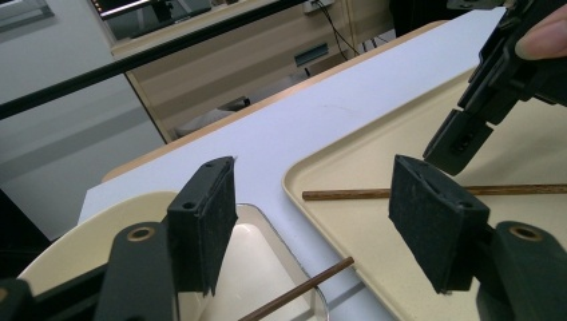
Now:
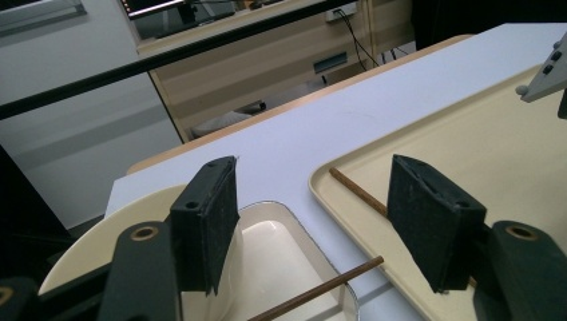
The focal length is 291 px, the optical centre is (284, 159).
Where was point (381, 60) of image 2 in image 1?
[362, 49]
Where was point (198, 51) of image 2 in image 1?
[175, 49]
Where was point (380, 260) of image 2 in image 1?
[350, 260]
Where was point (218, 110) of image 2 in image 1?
[201, 108]
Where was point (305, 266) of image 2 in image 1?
[278, 270]
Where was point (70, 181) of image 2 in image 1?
[51, 190]
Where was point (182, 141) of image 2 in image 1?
[165, 142]
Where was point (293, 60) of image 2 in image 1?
[274, 54]
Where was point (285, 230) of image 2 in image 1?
[258, 233]
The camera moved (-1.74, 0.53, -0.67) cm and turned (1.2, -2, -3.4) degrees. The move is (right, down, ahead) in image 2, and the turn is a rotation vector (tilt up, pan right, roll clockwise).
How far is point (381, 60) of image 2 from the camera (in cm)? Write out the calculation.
In image 1: (362, 49)
Lens distortion: small
With the camera's turn undone = (362, 49) rotated by (-1.2, 2, 3.4) degrees = (379, 60)
Disparity in x = 379 - 381 = -2 px, too small to triangulate
Depth by eye ≈ 176.7 cm
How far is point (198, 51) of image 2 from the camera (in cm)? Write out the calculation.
In image 1: (175, 49)
Lens distortion: small
With the camera's turn undone = (175, 49) rotated by (-1.2, 2, 3.4) degrees = (194, 51)
Disparity in x = 194 - 198 = -4 px, too small to triangulate
Depth by eye ≈ 105.7 cm
